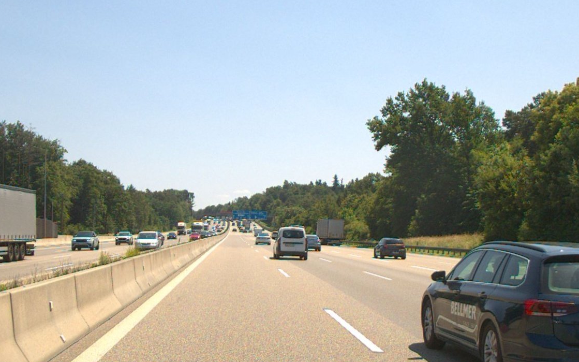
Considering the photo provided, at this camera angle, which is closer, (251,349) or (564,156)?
(251,349)

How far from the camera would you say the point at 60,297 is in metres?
10.9

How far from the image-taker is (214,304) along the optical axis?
16865 millimetres

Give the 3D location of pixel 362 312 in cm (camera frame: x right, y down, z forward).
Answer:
(141, 241, 1605)

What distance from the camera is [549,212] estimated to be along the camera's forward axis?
6418cm

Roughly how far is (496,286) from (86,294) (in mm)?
6494

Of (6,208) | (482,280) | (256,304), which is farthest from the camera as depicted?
(6,208)

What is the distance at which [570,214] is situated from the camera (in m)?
63.6

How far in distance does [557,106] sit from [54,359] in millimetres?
63634

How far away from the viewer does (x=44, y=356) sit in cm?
907

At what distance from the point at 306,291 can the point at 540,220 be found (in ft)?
158

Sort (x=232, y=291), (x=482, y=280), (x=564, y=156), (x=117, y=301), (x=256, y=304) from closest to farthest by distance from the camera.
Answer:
(x=482, y=280), (x=117, y=301), (x=256, y=304), (x=232, y=291), (x=564, y=156)

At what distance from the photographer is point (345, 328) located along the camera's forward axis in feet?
43.8

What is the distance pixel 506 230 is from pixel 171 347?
6843 centimetres

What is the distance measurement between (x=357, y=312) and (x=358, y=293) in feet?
15.3

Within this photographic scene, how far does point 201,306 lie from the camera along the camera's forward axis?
16381mm

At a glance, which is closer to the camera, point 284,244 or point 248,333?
point 248,333

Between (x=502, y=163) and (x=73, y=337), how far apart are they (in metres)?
70.6

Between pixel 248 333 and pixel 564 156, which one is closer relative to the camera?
pixel 248 333

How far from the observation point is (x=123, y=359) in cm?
952

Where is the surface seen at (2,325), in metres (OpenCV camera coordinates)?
(-2.83, 1.36, 8.07)

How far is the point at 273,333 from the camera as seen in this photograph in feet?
40.5

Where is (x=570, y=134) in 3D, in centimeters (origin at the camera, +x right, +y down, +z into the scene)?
(2041, -314, 6196)
